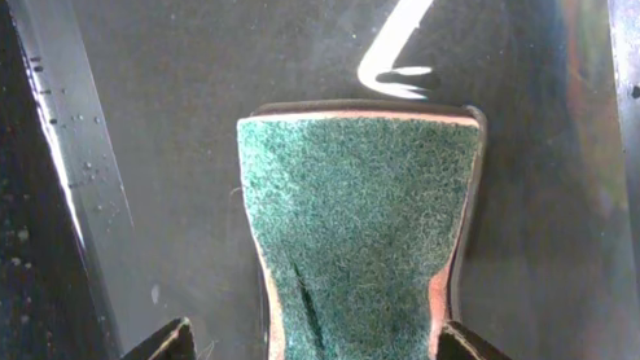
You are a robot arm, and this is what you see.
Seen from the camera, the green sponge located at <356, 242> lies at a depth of 97 millimeters.
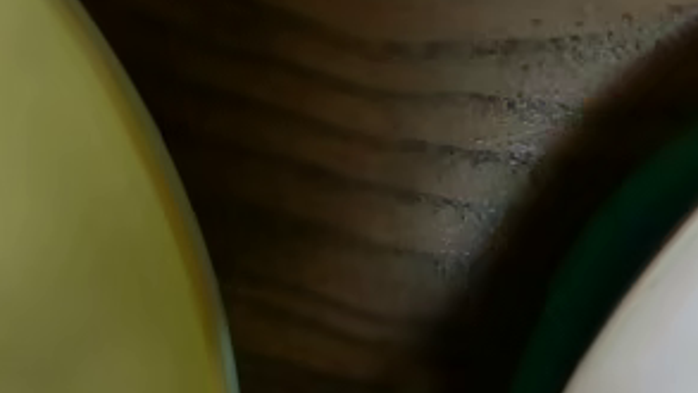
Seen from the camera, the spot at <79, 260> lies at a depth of 111 millimeters.
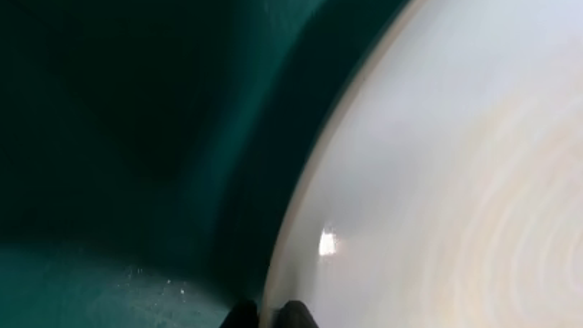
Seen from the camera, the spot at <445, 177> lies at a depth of 99 millimeters.
